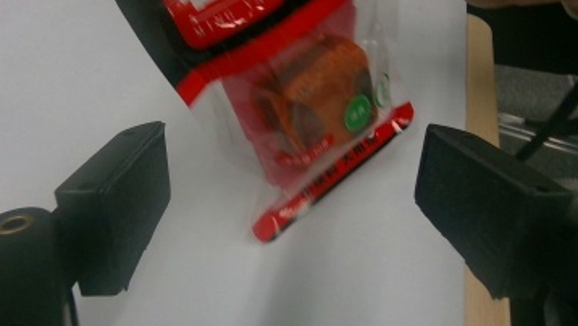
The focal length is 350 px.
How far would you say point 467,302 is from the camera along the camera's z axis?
0.170m

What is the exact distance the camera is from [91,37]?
0.259m

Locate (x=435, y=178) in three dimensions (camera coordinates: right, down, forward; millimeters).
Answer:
(40, 4, 100)

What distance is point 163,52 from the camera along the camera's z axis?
0.119 m

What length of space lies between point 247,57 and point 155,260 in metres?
0.106

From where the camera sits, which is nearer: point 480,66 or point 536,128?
point 480,66

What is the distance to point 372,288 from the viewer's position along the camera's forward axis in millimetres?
168

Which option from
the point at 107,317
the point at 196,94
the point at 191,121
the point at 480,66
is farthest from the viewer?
the point at 480,66

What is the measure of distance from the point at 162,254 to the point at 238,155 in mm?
70

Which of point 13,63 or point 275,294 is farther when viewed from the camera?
point 13,63

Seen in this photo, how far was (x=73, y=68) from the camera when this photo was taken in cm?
23.7

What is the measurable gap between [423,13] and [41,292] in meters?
0.364

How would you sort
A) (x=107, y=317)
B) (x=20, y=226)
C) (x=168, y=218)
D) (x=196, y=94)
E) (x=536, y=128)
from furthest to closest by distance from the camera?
1. (x=536, y=128)
2. (x=168, y=218)
3. (x=107, y=317)
4. (x=196, y=94)
5. (x=20, y=226)

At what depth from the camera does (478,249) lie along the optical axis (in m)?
0.084

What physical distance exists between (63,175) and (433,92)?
250mm

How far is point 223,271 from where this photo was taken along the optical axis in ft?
0.541

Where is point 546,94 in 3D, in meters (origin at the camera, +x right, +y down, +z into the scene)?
(1.011, -0.271, 1.422)

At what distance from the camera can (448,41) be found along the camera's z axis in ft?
1.007

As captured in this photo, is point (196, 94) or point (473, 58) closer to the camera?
point (196, 94)

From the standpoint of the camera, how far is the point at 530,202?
0.072 m

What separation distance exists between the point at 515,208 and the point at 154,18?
11.5cm

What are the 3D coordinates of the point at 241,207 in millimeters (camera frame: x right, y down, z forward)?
(-26, 24, 187)

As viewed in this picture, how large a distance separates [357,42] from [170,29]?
78 mm
